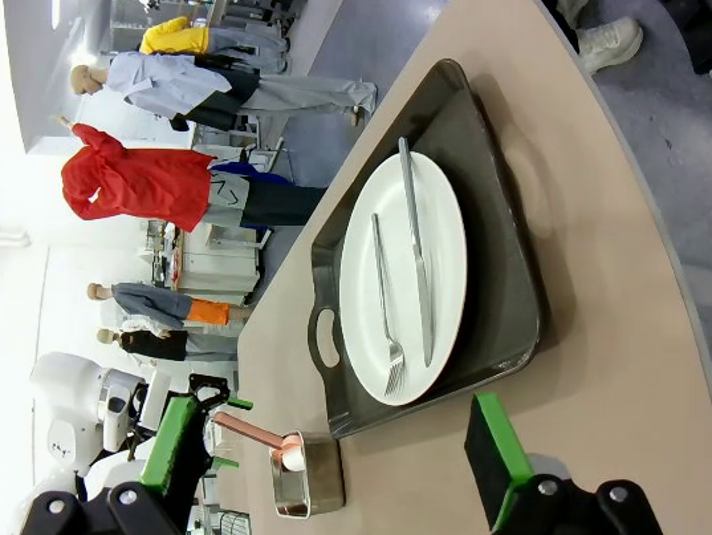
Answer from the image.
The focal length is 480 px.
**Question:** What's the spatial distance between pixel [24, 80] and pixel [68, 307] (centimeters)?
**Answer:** ~277.7 centimeters

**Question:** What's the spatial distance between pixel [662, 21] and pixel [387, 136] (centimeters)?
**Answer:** ~103.8 centimeters

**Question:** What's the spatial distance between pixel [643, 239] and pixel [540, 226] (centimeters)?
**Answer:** ~9.5 centimeters

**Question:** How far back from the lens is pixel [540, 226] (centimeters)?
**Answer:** ~34.5 centimeters

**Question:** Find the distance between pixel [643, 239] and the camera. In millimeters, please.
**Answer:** ~259 millimeters

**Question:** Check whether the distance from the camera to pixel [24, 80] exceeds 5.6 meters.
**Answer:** No

